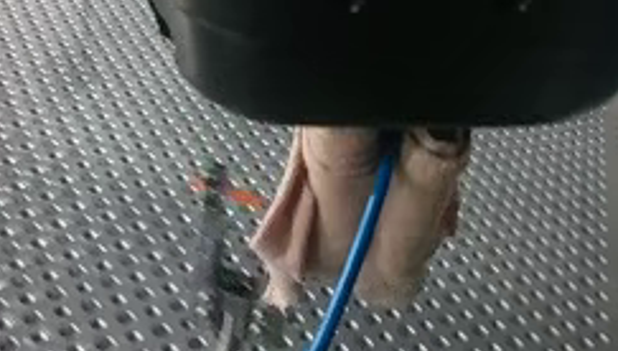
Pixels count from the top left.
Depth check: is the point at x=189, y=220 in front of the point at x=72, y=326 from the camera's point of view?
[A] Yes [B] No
B
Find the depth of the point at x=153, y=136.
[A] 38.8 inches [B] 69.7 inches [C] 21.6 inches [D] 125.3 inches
C
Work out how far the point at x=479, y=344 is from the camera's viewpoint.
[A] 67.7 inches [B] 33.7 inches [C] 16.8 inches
C
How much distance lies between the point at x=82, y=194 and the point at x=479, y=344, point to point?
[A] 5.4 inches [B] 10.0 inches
B
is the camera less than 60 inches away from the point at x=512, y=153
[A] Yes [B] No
A
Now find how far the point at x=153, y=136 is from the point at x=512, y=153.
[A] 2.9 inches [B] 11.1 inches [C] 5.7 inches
B
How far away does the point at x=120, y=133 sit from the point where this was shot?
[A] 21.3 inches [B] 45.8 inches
A
